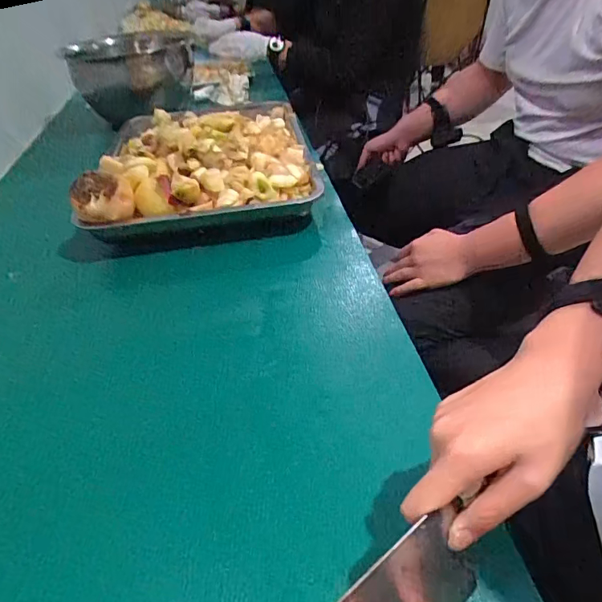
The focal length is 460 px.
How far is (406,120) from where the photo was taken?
1.10m

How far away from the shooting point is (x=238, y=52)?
1.26m

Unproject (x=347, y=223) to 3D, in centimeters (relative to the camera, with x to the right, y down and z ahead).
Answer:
(6.7, -11.0, 65.4)

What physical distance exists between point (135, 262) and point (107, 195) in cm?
9.2

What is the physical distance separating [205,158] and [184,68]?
1.590ft

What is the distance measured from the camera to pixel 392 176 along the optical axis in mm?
1089

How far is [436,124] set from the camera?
103.2 cm

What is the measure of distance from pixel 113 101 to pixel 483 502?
1068 millimetres

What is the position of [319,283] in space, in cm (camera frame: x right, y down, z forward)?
(2.2, -2.1, 55.2)

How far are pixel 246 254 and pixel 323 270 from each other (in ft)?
0.34

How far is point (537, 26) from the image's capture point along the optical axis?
2.404 ft

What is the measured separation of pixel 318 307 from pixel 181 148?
32.1 centimetres

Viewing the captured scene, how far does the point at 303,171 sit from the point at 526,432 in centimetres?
50.1

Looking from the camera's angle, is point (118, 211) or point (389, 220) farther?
point (389, 220)

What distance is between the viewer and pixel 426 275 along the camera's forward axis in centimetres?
73.8

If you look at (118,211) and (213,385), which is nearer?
(213,385)

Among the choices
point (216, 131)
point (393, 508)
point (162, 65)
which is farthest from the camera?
point (162, 65)

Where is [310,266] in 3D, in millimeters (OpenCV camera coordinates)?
(12, -43, 575)

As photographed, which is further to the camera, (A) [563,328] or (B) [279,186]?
(B) [279,186]

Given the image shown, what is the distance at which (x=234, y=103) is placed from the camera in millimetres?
1125

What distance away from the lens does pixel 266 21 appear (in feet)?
5.09

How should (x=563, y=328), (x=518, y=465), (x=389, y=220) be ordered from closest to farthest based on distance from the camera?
1. (x=518, y=465)
2. (x=563, y=328)
3. (x=389, y=220)

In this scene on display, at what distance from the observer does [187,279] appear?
59.5 centimetres
